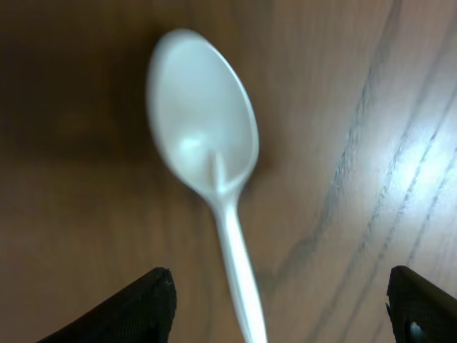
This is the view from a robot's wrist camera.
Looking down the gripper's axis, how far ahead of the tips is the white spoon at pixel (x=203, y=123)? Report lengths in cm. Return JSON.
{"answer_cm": 5}

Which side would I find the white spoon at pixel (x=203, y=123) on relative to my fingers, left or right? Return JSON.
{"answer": "left"}

